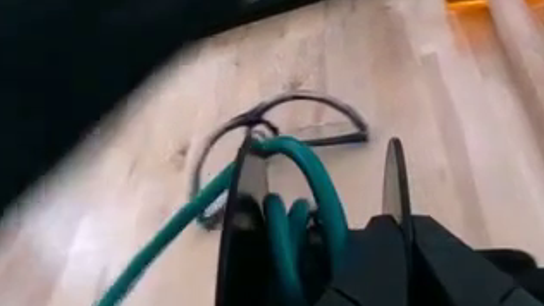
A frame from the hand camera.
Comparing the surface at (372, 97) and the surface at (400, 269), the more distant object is the surface at (372, 97).
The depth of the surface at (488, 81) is 42.7 cm.
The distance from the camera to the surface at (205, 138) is 51.9 cm.
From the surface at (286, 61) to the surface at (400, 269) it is 50.2 cm.
